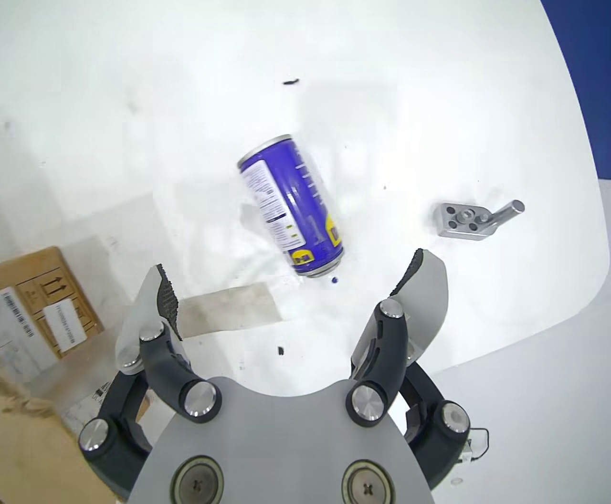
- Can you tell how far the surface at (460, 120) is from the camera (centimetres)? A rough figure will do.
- Approximately 16 cm
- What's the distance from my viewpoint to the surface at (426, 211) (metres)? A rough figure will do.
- Approximately 0.18 m
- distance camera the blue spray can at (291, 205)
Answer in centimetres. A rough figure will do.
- Approximately 15 cm
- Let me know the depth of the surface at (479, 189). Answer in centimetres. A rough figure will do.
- Approximately 17 cm
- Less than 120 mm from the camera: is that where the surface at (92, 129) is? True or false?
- False
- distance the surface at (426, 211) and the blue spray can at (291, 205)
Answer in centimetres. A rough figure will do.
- Approximately 12 cm
